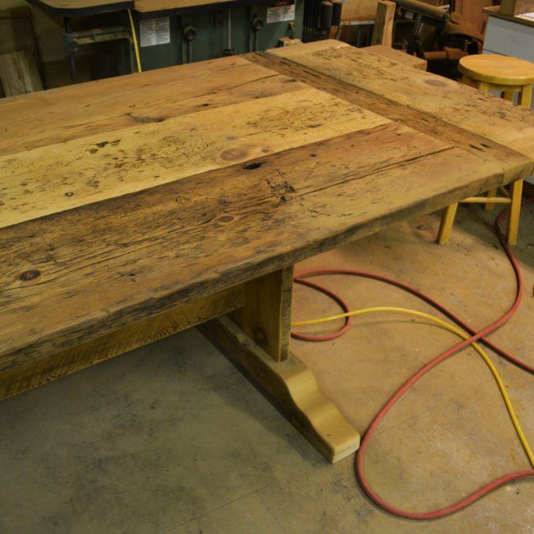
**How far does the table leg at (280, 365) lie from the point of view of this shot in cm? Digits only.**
230

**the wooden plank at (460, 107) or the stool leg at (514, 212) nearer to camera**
wooden plank

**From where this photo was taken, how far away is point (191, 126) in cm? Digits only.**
209

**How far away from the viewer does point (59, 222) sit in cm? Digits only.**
178

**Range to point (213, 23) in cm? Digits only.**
310

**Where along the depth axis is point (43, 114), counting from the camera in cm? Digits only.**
215

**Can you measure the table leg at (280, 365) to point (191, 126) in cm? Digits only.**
69

